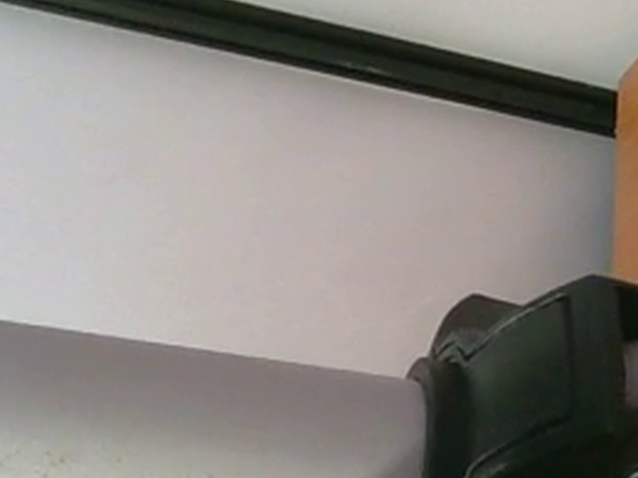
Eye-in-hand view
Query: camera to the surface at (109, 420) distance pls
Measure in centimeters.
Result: Approx. 10.3 centimetres
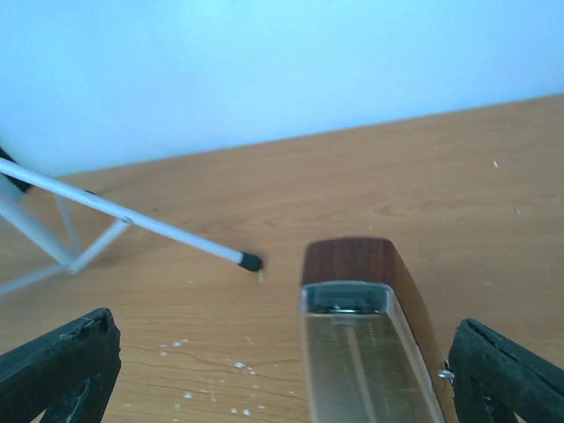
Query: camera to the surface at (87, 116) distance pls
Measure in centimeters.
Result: Approx. 65.0 centimetres
